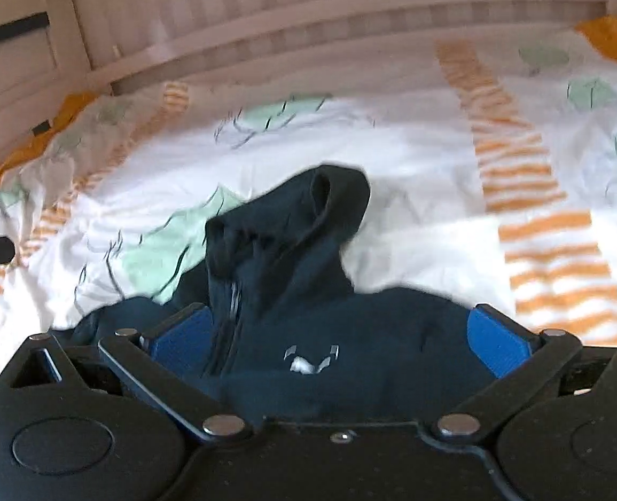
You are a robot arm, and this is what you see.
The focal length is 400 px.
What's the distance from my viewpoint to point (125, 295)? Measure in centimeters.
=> It's 45.6 centimeters away.
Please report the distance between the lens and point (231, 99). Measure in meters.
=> It's 1.024 meters away.
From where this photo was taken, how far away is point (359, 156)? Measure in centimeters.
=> The camera is 57.1 centimeters from point (359, 156).
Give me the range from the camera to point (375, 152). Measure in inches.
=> About 22.2 inches.
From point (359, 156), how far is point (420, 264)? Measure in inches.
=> Close to 10.1 inches.
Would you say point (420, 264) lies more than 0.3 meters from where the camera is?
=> yes
